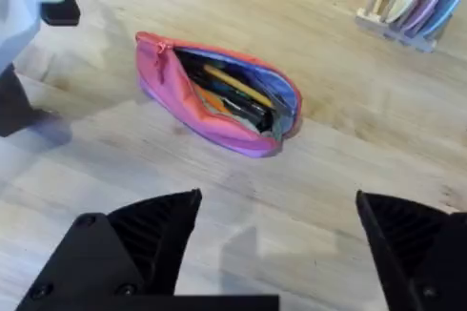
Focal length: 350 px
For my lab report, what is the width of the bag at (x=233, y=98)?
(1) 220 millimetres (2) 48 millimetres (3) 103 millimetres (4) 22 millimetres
3
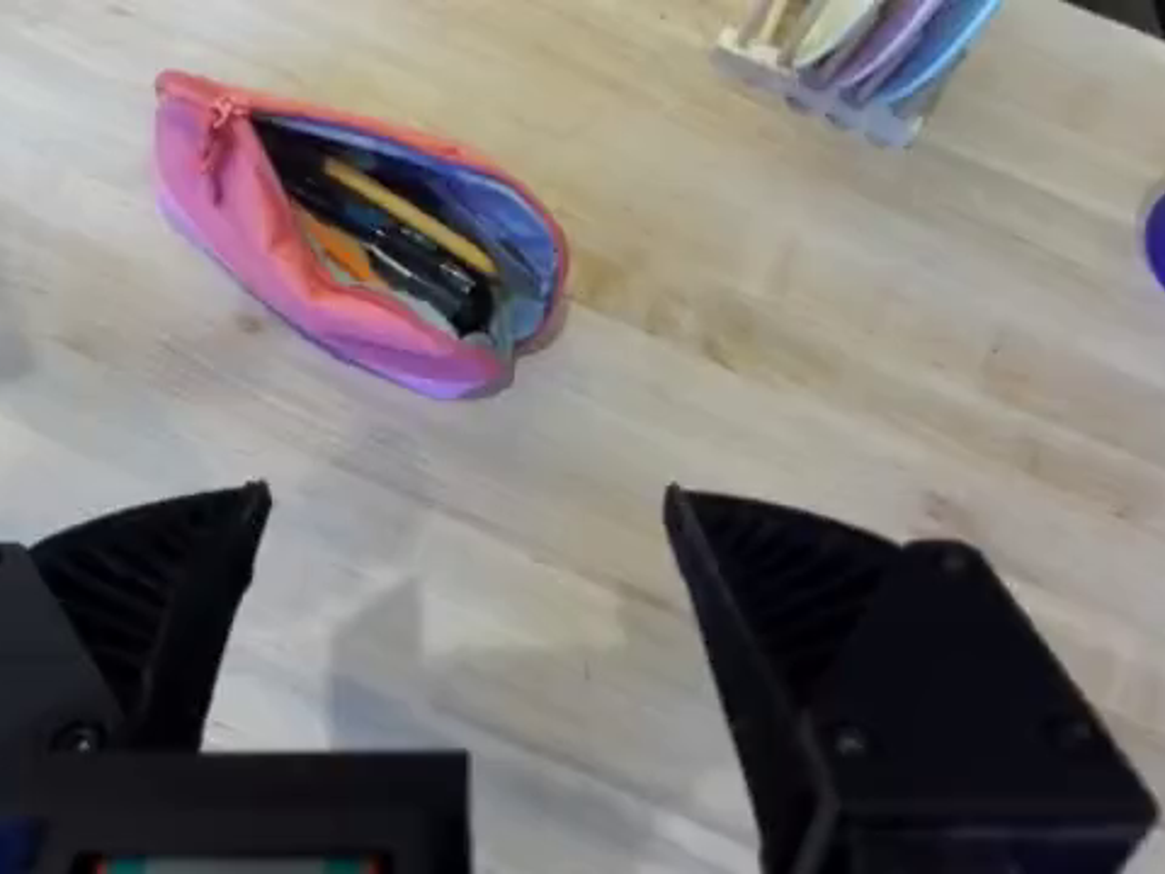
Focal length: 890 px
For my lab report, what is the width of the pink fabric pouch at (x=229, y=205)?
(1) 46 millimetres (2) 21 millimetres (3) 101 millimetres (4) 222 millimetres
3
